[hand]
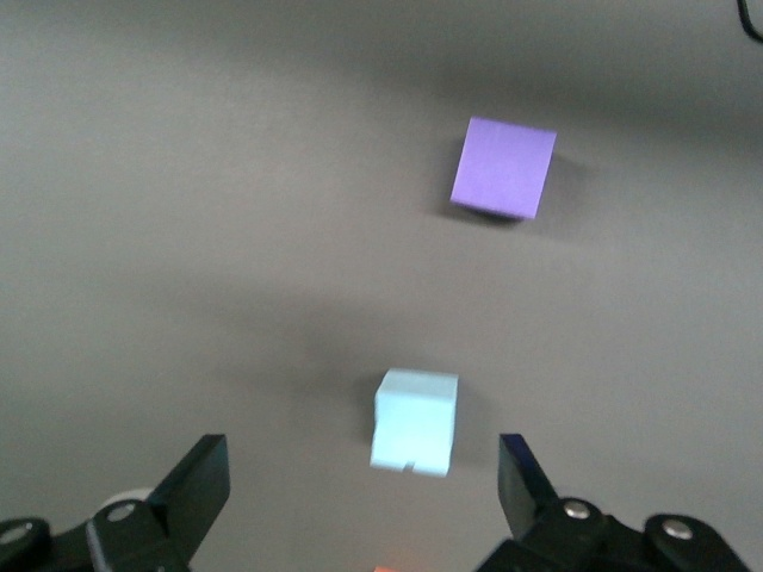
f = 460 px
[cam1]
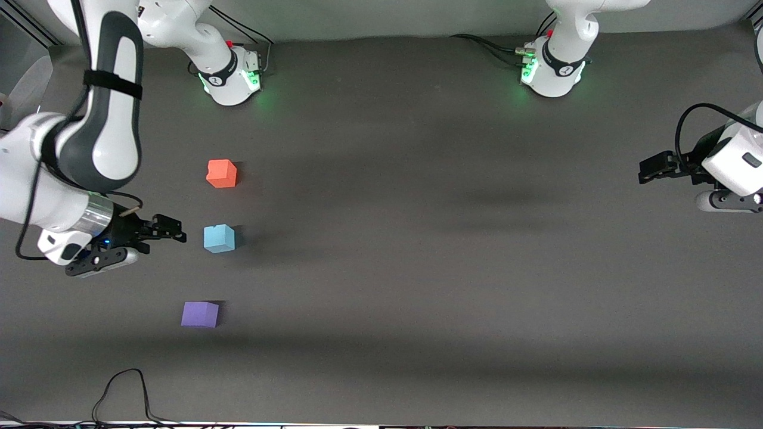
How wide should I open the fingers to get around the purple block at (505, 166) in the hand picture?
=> Approx. 6.2 centimeters
